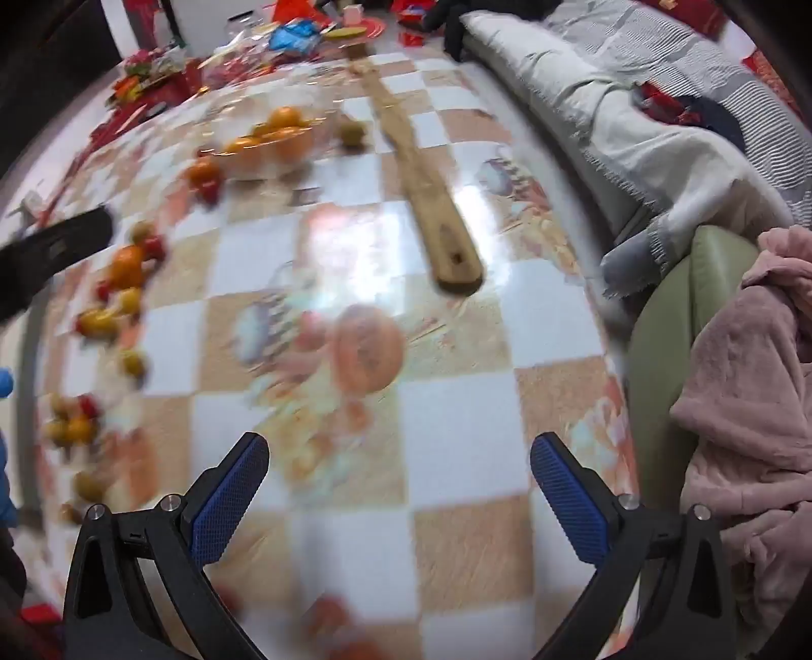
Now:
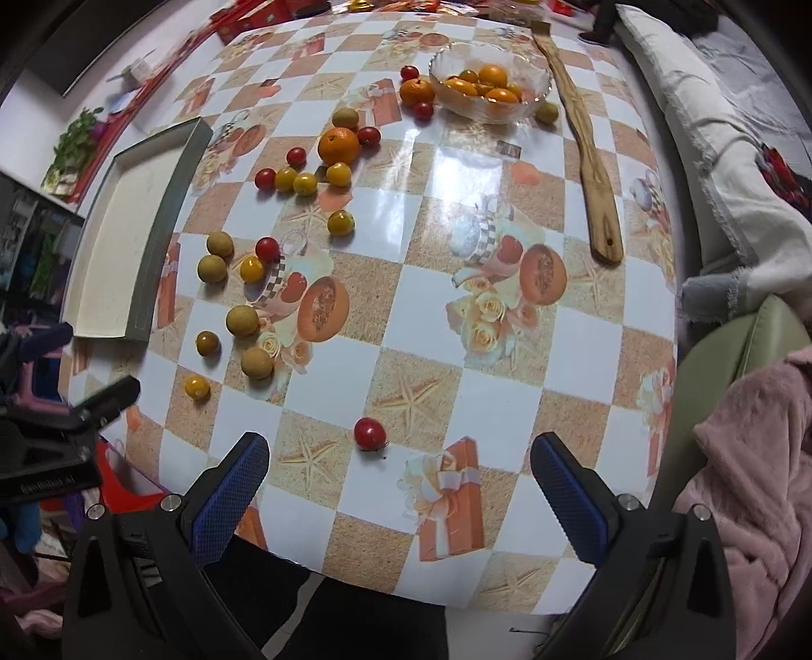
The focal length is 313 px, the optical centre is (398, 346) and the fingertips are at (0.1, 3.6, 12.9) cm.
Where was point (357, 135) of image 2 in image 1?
[141, 250]
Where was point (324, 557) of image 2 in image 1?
out of view
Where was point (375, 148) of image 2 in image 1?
[163, 257]
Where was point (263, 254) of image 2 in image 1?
[87, 412]
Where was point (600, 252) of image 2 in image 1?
[445, 278]
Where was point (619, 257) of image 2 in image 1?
[479, 274]
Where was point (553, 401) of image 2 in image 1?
[433, 520]
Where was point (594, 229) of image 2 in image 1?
[433, 251]
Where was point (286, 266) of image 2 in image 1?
[107, 422]
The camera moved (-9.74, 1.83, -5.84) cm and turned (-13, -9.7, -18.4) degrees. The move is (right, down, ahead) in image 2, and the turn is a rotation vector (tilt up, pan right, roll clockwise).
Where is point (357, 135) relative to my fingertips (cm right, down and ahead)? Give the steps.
Same point in image 1: (141, 250)
Lens distortion: too large to triangulate
Depth ~ 24.3 cm
Right of the camera ~ -3.9 cm
Down from the camera ~ -19.8 cm
From the fingertips = (right, down, depth) - fingertips = (-3.9, -19.8, 24.3) - (0.1, 3.6, 12.9) = (-4.0, -23.4, 11.4) cm
Between the fingers? no
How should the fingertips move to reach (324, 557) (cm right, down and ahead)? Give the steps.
Same point in image 1: out of view, so can't triangulate
Depth ~ 20.7 cm
Right of the camera ~ -6.1 cm
Down from the camera ~ 17.1 cm
From the fingertips = (right, down, depth) - fingertips = (-6.1, 17.1, 20.7) - (0.1, 3.6, 12.9) = (-6.2, 13.5, 7.8) cm
Between the fingers? no
